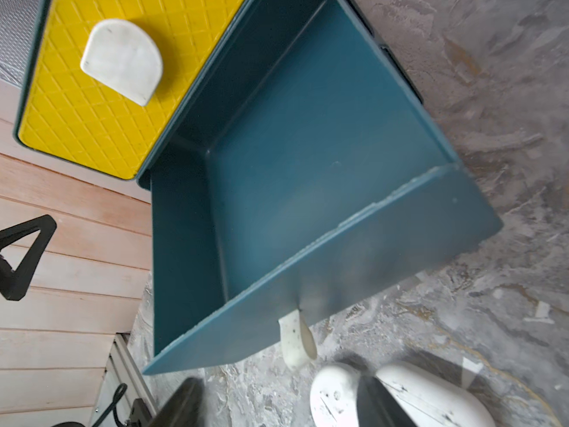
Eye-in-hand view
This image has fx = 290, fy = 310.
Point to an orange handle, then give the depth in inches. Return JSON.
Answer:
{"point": null, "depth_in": null}
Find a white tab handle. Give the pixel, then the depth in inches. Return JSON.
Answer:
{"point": [296, 339], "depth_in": 5.0}
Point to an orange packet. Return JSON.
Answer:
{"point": null}
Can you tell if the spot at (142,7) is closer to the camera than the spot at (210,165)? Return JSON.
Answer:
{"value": true}
